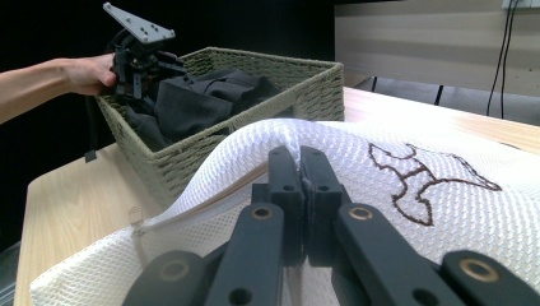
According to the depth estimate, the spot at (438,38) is 1.321 m from the camera.
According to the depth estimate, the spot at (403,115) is 0.448 m from the camera.
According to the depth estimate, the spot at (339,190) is 0.079 m from the camera.
